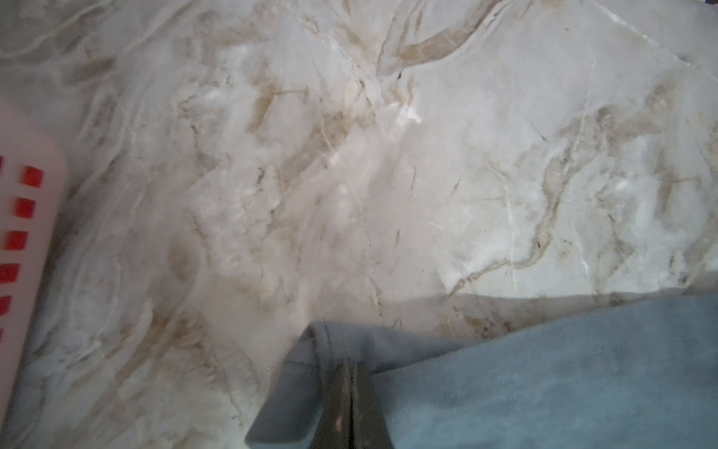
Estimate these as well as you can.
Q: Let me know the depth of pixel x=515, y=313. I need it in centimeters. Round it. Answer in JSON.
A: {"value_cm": 12}
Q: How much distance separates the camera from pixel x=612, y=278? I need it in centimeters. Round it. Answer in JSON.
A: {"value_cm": 12}
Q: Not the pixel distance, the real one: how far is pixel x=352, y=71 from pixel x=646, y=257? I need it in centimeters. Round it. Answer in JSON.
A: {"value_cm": 17}
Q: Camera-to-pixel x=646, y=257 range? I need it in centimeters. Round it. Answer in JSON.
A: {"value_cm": 12}
